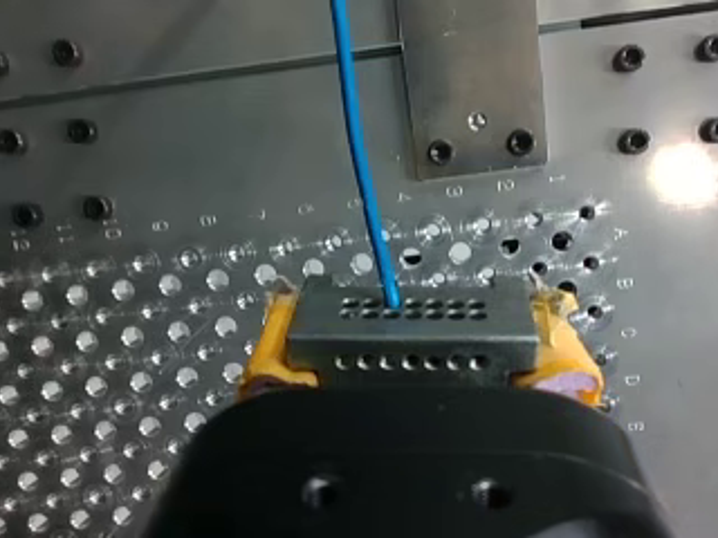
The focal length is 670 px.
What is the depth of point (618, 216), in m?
0.285
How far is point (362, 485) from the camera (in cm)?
7.4
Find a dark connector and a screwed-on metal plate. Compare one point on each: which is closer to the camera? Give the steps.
Dark connector: at (409, 319), depth ≈ 11.8 cm
Screwed-on metal plate: at (476, 77), depth ≈ 27.4 cm
Comparison: 11.8 < 27.4
Closer to the camera: dark connector
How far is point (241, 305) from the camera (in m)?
0.290
